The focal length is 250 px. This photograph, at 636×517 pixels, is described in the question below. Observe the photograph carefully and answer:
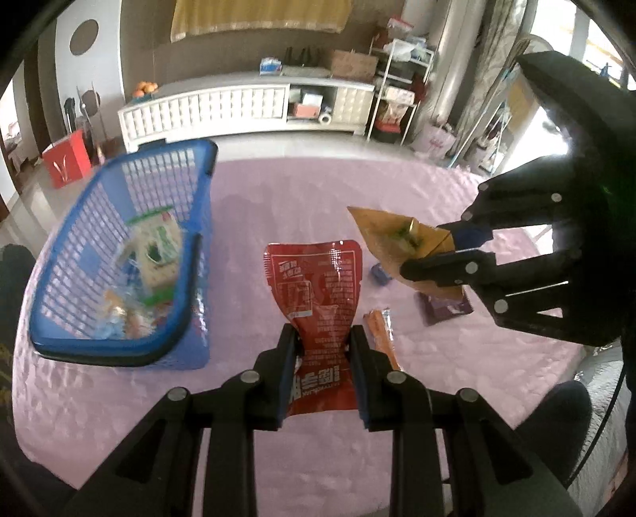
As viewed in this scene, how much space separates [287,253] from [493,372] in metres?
0.313

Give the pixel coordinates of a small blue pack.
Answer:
[381, 274]

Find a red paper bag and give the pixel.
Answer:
[67,163]

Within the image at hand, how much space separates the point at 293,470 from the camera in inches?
6.35

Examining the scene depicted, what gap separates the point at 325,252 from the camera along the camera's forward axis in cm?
12.0

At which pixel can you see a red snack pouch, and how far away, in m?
(318,286), 0.118 m

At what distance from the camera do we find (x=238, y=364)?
0.713 feet

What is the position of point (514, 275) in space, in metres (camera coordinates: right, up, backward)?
(0.083, -0.004, -0.080)

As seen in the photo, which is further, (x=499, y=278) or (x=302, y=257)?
(x=302, y=257)

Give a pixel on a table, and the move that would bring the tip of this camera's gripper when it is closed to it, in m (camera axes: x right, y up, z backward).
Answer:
[397,191], offset (0.148, 0.179, -0.309)

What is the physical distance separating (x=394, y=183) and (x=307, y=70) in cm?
123.0

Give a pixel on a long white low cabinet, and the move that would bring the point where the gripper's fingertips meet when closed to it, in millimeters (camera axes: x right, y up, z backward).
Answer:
(238, 107), offset (-493, 984, -1044)

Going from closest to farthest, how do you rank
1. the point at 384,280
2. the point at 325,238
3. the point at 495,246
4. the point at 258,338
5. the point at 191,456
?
the point at 191,456 → the point at 258,338 → the point at 384,280 → the point at 325,238 → the point at 495,246

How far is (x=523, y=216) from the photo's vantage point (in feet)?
0.308

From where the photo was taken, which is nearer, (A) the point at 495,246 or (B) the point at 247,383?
(B) the point at 247,383

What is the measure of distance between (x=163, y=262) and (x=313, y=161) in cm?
35.2

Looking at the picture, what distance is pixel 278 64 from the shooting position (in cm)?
106.3

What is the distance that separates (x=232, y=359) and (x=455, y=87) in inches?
79.05

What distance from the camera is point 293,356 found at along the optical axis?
0.104 meters

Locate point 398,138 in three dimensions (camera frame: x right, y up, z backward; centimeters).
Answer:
(56.8, 93.5, -154.9)

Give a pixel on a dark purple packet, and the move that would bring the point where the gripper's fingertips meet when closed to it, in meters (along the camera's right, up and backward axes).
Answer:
(445, 308), offset (0.164, -0.021, -0.160)

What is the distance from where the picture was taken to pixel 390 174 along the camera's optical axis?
47.2 centimetres

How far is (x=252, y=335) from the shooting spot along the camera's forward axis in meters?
0.239
